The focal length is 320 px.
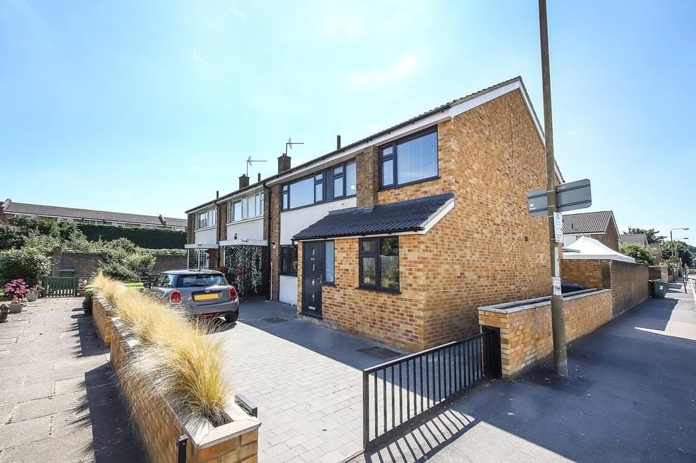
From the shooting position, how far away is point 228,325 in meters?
8.58

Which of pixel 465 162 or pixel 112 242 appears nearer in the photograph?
pixel 465 162

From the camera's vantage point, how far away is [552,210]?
5.49m

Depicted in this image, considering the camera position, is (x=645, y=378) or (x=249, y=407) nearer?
(x=249, y=407)

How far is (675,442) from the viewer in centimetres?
346

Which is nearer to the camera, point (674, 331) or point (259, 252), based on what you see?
point (674, 331)

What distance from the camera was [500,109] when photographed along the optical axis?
29.2 feet

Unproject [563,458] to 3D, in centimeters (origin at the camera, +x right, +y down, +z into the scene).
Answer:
(208, 219, 311)

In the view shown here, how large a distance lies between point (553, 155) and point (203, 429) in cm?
623

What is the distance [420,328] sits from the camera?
6401 millimetres

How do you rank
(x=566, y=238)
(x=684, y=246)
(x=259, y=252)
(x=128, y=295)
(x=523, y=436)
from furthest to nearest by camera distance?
(x=684, y=246)
(x=566, y=238)
(x=259, y=252)
(x=128, y=295)
(x=523, y=436)

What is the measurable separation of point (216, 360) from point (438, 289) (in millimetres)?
5080

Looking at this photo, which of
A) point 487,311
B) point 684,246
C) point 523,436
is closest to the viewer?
point 523,436

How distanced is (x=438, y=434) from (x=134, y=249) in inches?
1172

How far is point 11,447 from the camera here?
3115mm

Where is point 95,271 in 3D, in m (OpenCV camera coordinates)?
(-15.22, 2.40, 19.12)

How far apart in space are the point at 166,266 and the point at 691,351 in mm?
29909

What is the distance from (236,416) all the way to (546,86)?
264 inches

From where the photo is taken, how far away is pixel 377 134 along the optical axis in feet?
27.7

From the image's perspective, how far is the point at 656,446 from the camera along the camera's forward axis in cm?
336

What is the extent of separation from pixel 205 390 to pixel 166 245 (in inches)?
1485

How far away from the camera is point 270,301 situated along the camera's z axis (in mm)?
13106

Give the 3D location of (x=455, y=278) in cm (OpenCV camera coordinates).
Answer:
(238, 104, 713)
